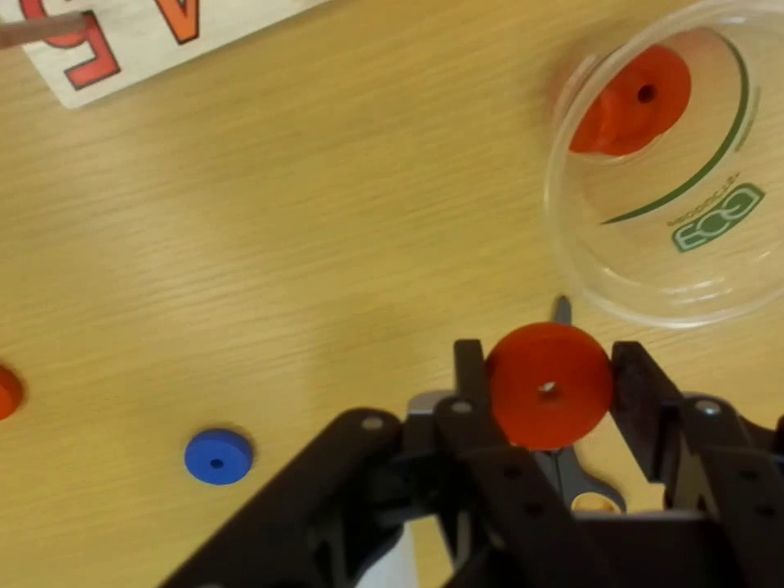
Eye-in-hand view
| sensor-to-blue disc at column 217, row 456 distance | 34.9 cm |
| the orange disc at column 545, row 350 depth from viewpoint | 16.1 cm |
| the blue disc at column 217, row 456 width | 4.0 cm |
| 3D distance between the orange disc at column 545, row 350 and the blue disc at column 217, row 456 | 25.8 cm |
